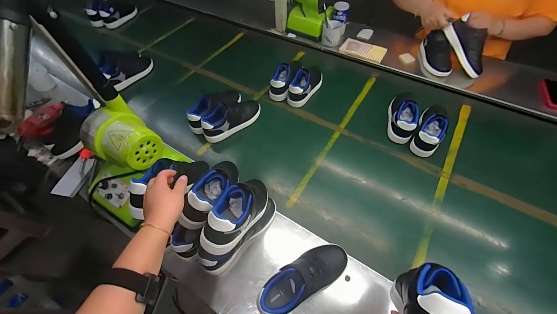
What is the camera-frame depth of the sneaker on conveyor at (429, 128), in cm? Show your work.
Edges: (440, 105), (421, 157)
Physical span parallel to the image plane ≈ 18.4 cm
Span in pixels = √((440 − 421)² + (157 − 105)²) = 55 px
Focal length ≈ 240 px
Depth = focal length × physical span / span in pixels = 240 × 18.4 / 55 = 80.3 cm
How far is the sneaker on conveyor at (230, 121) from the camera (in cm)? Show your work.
Edges: (203, 135), (260, 104)
Physical span parallel to the image plane ≈ 22.6 cm
Span in pixels = √((260 − 203)² + (135 − 104)²) = 65 px
Depth = focal length × physical span / span in pixels = 240 × 22.6 / 65 = 83.4 cm
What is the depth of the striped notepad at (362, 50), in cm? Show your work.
Edges: (341, 45), (383, 56)
Physical span parallel to the image plane ≈ 19.3 cm
Span in pixels = √((383 − 341)² + (56 − 45)²) = 43 px
Depth = focal length × physical span / span in pixels = 240 × 19.3 / 43 = 107.7 cm
